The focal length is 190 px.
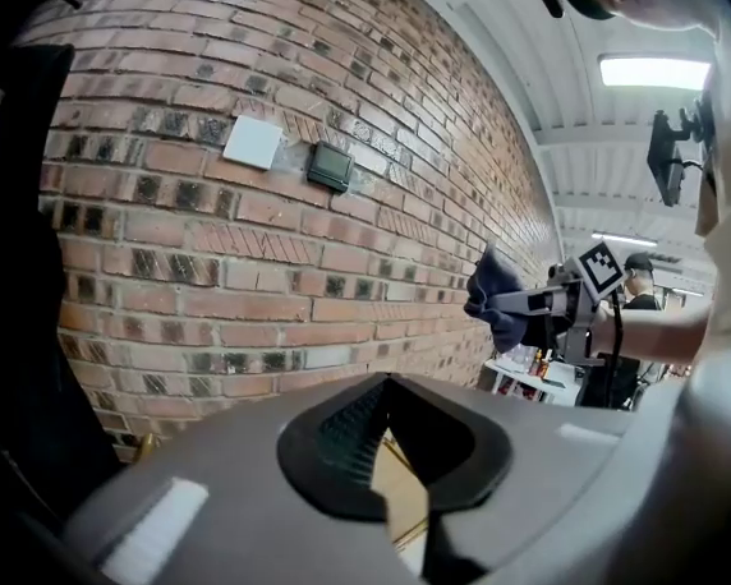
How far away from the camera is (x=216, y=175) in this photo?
0.254 meters

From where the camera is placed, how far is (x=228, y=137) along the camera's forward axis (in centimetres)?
23.9

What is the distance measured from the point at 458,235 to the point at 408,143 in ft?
1.205

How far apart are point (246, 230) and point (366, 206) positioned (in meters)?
0.259

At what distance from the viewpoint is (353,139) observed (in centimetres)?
36.0

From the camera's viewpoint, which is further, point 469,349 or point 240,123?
point 469,349

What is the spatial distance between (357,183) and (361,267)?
0.195 metres

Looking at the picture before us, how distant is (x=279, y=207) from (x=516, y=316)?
1.375ft

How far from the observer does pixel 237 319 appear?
33.6cm

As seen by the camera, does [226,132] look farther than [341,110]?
No

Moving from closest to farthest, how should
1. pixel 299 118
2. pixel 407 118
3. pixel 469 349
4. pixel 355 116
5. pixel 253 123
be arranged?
pixel 253 123
pixel 299 118
pixel 355 116
pixel 407 118
pixel 469 349

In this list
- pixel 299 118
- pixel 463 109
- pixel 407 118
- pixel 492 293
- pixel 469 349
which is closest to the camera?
pixel 492 293

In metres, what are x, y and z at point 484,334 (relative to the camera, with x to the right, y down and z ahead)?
(0.701, 0.255, 1.013)

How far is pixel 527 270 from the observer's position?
1.322 meters

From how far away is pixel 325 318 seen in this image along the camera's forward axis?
1.433 feet

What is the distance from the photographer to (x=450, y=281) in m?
0.677

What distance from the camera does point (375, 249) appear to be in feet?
1.520

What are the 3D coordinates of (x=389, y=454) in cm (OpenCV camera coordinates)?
(6.7, 52.3, 52.3)

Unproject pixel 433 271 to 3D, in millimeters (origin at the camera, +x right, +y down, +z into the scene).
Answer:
(225, -69, 607)

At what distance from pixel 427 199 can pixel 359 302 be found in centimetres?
36.1

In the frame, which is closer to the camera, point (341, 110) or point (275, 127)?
point (275, 127)

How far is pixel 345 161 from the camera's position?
1.163 ft

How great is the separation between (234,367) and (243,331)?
84mm
